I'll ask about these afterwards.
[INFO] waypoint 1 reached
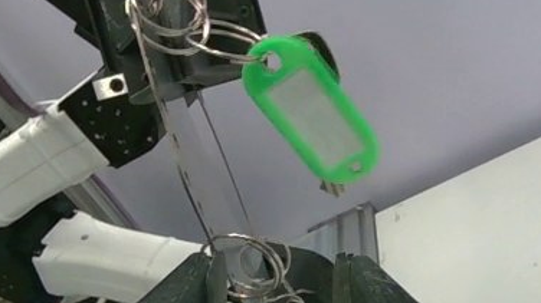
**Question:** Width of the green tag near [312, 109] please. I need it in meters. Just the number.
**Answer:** 0.022

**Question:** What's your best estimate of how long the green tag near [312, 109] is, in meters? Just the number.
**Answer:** 0.047

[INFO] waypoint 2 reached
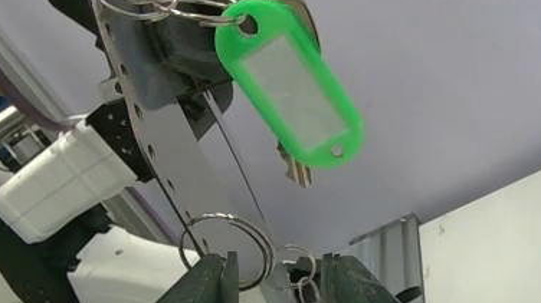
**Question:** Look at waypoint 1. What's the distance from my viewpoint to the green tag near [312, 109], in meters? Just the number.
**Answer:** 0.171

